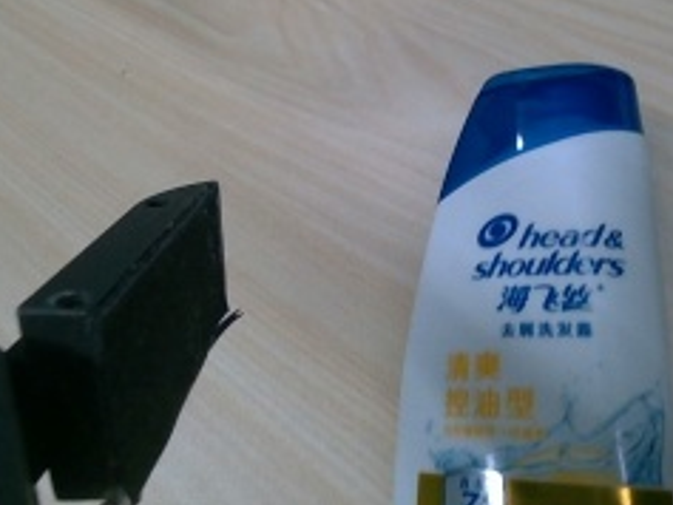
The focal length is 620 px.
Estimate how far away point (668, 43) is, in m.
0.195
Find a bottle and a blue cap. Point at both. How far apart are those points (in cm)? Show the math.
Bottle: at (535, 390), depth ≈ 12.5 cm
Blue cap: at (540, 106), depth ≈ 15.4 cm
Difference across the image ≈ 6.1 cm
Depth difference = 15.4 − 12.5 = 2.9 cm
Straight-line distance = √(difference across the image² + depth difference²) = √(6.1² + 2.9²) = 6.8 cm
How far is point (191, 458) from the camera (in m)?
0.166
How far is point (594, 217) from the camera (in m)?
0.137
